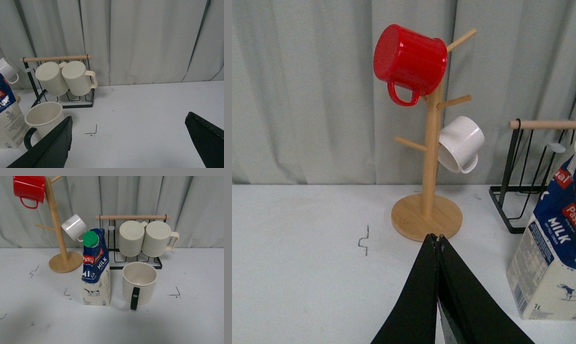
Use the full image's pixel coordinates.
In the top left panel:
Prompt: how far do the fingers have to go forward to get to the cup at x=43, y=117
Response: Approximately 231 mm.

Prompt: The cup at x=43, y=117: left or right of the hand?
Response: From what I can see, left.

